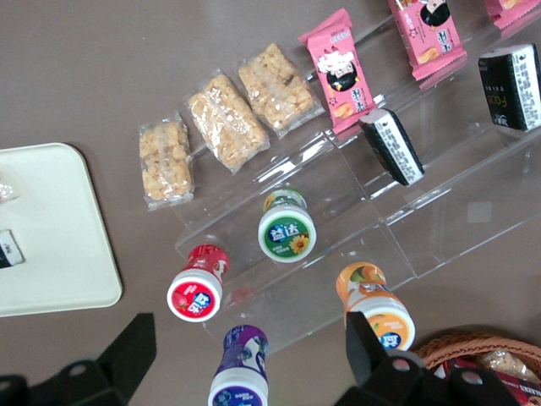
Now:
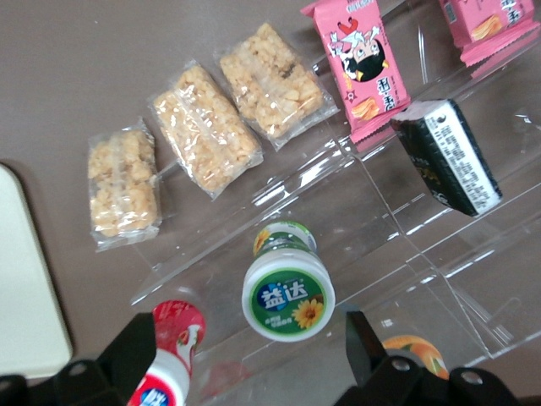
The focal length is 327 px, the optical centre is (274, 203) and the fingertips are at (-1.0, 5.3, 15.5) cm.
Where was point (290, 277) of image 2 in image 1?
[288, 221]
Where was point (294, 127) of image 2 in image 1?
[292, 122]
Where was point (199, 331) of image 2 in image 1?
[224, 265]
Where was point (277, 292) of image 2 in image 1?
[280, 230]
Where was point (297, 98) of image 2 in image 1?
[294, 102]
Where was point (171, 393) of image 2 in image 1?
[212, 296]
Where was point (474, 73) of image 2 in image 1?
[421, 85]
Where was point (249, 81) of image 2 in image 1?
[260, 87]
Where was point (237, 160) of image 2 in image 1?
[251, 145]
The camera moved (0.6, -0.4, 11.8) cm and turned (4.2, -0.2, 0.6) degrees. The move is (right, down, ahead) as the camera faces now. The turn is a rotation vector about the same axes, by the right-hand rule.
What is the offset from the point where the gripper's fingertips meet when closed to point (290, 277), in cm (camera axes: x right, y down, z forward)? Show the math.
In image 1: (288, 221)
Lens distortion: small
Corrected for the turn = (288, 221) rotated by (-4.2, 0.2, -0.6) degrees = (290, 245)
Shift in y = 245 - 277 = -32 px
Pixels from centre = 245 - 203 = 42 px
Depth = (focal length * move down - pixels from centre * move ahead) / shift = (327 * (-0.4) - 42 * 11.8) / (-32) = (-130.8 - 495.6) / (-32) = -626.4 / (-32) = 19.6 cm
Right of the camera = (x - centre x) * depth / focal length = (290 - 274) * 19.6 / 327 = 1.0 cm
Down from the camera = (y - centre y) * depth / focal length = (277 - 203) * 19.6 / 327 = 4.4 cm
Offset = (right, down, depth) - fingertips = (1.0, 4.4, 19.6) - (-1.0, 5.3, 15.5) = (2.0, -0.9, 4.1) cm
Is that point where the fingertips would close? no
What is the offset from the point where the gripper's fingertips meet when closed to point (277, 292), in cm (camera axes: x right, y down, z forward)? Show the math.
In image 1: (280, 230)
Lens distortion: small
Corrected for the turn = (280, 230) rotated by (-4.2, 0.2, -0.6) degrees = (282, 254)
Shift in y = 254 - 292 = -38 px
Pixels from centre = 254 - 203 = 51 px
Depth = (focal length * move down - pixels from centre * move ahead) / shift = (327 * (-0.4) - 51 * 11.8) / (-38) = (-130.8 - 601.8) / (-38) = -732.6 / (-38) = 19.3 cm
Right of the camera = (x - centre x) * depth / focal length = (277 - 274) * 19.3 / 327 = 0.2 cm
Down from the camera = (y - centre y) * depth / focal length = (292 - 203) * 19.3 / 327 = 5.3 cm
Offset = (right, down, depth) - fingertips = (0.2, 5.3, 19.3) - (-1.0, 5.3, 15.5) = (1.2, 0.0, 3.8) cm
Is that point where the fingertips would close? no
